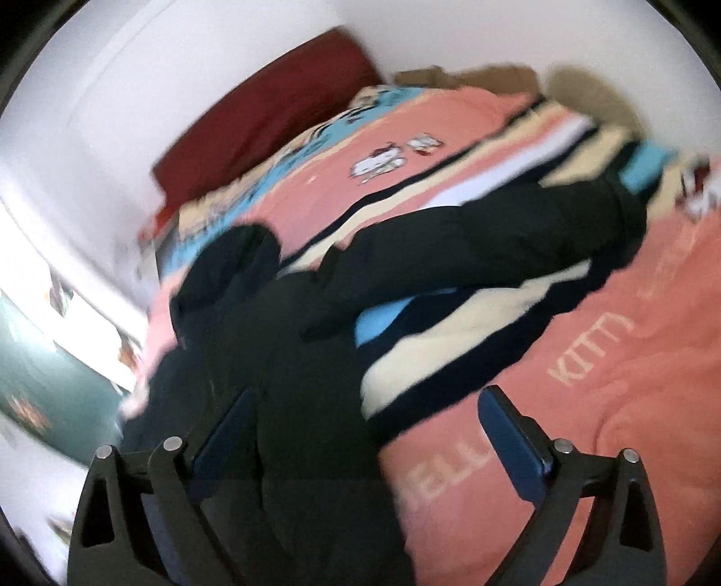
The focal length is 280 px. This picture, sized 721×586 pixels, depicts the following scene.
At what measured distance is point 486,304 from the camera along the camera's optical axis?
20.5 centimetres

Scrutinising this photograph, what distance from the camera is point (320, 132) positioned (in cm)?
102.6

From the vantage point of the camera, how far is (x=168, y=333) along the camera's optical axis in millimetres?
634

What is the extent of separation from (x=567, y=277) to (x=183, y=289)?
0.676 m

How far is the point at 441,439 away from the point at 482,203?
20.7 cm

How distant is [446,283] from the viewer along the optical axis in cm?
22.9

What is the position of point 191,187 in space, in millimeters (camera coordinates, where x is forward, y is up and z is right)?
(1321, 726, -1070)

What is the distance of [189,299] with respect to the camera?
513mm

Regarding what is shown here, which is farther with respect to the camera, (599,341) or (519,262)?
(519,262)

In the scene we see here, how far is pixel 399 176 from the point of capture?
0.462 m

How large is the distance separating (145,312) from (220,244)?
1.123 m

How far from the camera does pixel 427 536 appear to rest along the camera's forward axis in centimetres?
11.8

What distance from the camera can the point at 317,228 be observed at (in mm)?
506

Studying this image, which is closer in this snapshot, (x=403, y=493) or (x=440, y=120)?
(x=403, y=493)

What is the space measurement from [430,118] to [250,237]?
527 mm

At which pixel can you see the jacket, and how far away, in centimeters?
[316, 406], 21.1 centimeters

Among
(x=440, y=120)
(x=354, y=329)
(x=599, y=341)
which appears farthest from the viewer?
(x=440, y=120)

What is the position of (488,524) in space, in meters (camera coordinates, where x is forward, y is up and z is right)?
(0.110, -0.123, 0.068)
